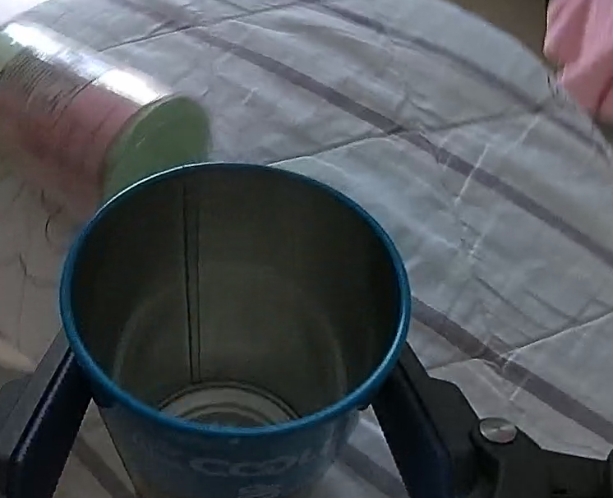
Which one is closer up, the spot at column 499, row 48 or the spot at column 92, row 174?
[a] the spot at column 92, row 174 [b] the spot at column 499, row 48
a
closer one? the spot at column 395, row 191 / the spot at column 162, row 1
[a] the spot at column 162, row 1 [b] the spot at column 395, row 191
b
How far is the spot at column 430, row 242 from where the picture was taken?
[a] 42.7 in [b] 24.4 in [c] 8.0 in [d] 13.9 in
c
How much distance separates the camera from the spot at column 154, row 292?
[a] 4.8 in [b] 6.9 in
a
